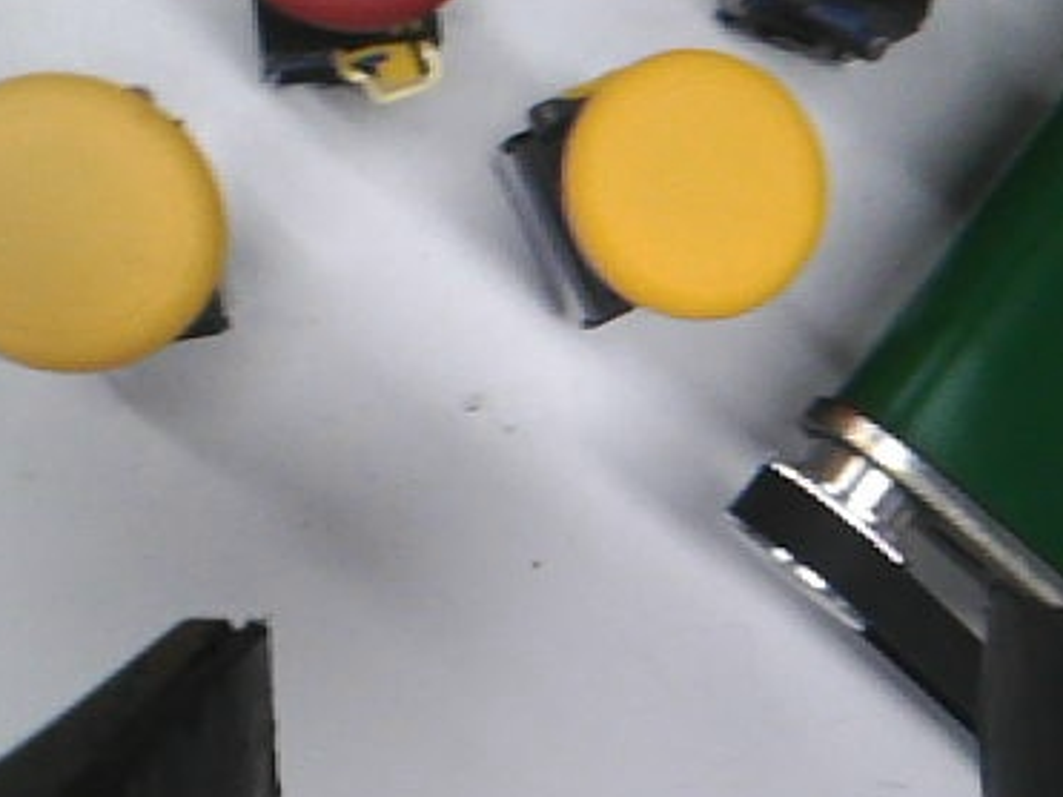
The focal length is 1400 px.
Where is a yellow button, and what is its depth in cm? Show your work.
Pixel: (67, 236)
Endpoints: (64, 75), (64, 368)
Size in pixels = 368 - 75 = 293 px
Actual size ≈ 3.7 cm
Distance = focal length * actual size / size in pixels = 1400 * 3.7 / 293 = 17.7 cm
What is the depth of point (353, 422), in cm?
26.2
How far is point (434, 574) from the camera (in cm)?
26.7
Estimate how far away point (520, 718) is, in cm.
27.3
